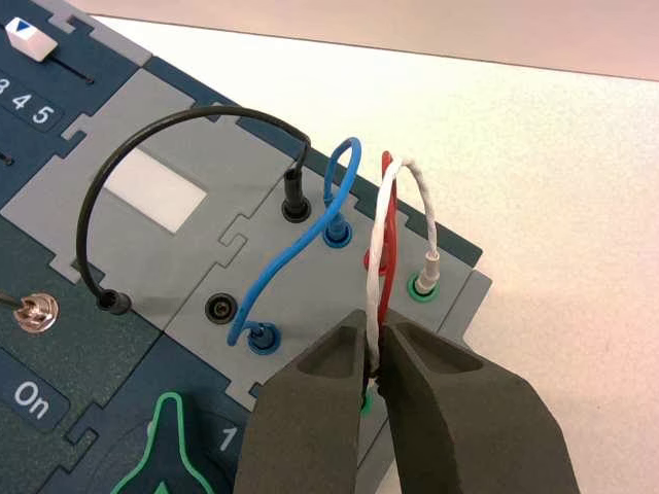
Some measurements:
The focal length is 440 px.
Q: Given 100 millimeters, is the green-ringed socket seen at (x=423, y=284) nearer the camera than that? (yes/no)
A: No.
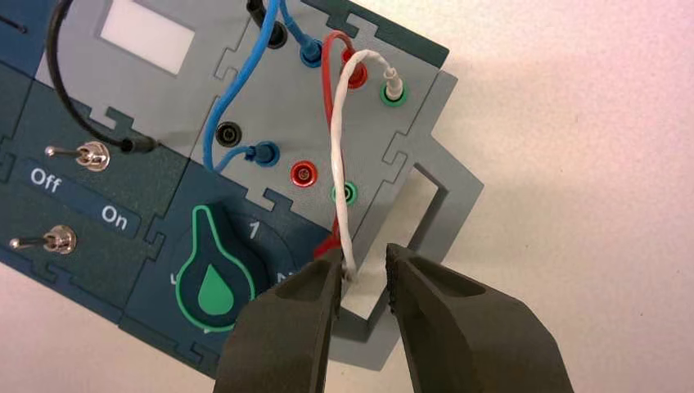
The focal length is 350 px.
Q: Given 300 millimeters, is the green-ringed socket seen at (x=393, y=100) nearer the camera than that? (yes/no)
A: Yes.
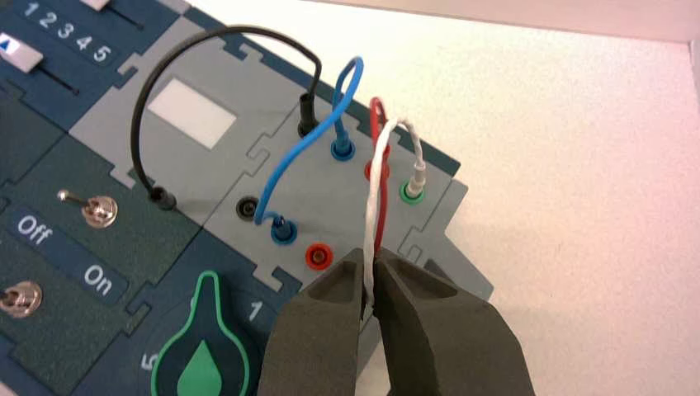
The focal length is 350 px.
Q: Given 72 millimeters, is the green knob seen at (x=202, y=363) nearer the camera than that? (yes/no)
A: No.
